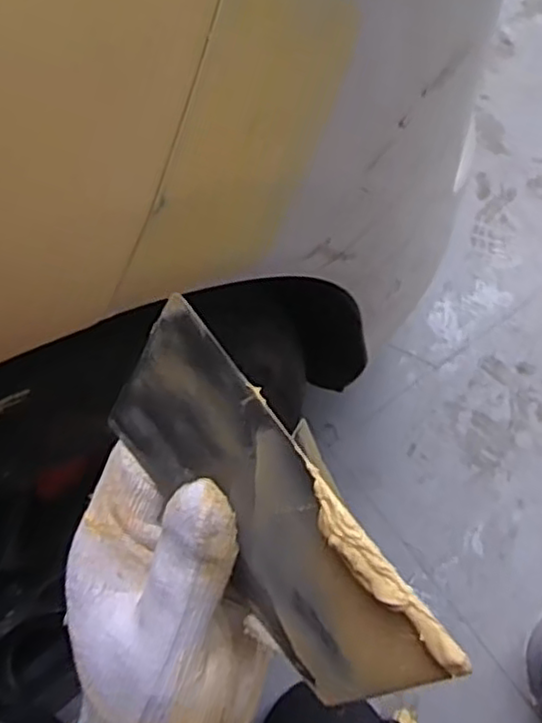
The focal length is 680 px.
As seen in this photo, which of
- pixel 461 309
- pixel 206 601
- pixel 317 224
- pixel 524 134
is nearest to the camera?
pixel 206 601

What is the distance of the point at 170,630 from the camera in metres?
0.241

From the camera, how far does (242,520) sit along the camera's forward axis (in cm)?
23.6

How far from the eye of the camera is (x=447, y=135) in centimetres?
51.5

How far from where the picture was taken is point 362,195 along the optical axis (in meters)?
0.443

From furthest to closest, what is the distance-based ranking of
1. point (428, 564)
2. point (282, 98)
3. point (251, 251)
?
point (428, 564)
point (251, 251)
point (282, 98)

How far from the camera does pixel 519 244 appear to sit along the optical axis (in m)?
1.246

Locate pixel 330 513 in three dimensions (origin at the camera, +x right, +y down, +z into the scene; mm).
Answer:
(18, 44, 205)

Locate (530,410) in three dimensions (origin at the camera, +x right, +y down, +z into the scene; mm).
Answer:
(424, 80, 1097)

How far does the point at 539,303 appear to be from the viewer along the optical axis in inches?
47.03

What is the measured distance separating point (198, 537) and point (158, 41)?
0.582 ft

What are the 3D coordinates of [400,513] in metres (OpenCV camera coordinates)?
(0.192, 0.223, 1.021)

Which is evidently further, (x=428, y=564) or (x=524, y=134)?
(x=524, y=134)

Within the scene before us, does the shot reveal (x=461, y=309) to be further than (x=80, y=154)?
Yes

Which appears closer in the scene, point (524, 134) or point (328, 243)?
point (328, 243)

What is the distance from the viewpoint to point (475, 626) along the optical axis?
943 mm

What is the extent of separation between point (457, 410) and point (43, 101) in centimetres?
95.7

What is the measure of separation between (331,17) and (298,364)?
0.400 metres

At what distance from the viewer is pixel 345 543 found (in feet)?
0.673

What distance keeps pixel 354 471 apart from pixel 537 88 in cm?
95.3

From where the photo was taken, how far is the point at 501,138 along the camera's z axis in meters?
1.337

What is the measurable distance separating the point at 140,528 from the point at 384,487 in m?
0.814

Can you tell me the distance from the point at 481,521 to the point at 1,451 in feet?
2.599
